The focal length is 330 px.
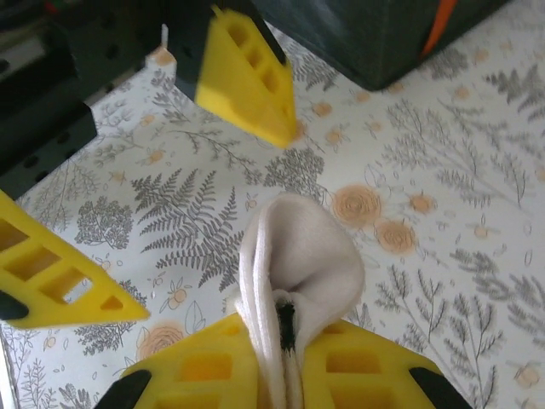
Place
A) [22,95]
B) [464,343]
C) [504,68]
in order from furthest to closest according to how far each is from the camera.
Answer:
[504,68], [464,343], [22,95]

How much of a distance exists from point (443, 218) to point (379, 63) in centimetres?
15.4

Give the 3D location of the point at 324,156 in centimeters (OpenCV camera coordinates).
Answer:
(4.7, -4.5, 31.7)

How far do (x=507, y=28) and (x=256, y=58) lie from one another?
13.76 inches

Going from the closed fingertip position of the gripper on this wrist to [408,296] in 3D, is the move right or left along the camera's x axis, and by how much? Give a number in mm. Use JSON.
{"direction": "right", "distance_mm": 98}

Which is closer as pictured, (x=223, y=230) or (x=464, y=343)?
(x=464, y=343)

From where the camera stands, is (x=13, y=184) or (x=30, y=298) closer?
(x=30, y=298)

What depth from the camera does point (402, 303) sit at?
24.3 centimetres

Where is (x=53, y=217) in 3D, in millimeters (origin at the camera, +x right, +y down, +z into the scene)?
(-226, 14, 336)

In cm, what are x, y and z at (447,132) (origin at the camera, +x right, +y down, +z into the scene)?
(16.0, -6.6, 30.6)

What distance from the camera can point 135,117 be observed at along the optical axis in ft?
1.269

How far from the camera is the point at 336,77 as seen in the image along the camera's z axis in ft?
1.189

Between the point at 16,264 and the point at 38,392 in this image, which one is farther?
the point at 38,392

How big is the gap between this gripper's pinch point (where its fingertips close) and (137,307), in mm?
51

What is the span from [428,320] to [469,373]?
0.039 metres

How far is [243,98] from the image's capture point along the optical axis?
0.161 m

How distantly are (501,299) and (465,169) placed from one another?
110mm

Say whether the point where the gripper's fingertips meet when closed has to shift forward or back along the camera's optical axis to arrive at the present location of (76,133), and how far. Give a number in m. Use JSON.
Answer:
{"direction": "forward", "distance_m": 0.055}

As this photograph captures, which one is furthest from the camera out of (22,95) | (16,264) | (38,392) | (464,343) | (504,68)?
(504,68)

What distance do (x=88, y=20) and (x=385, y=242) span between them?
23.6 cm

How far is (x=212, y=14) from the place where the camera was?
0.138 m

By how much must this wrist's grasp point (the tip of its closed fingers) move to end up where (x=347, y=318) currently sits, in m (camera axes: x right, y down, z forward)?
(0.052, 0.048, 0.151)

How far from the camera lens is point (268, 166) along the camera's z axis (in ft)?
1.054

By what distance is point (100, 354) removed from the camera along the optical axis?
10.30 inches

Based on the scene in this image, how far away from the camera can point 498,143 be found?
0.292 meters

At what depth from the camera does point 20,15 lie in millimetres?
111

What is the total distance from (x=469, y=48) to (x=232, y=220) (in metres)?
0.310
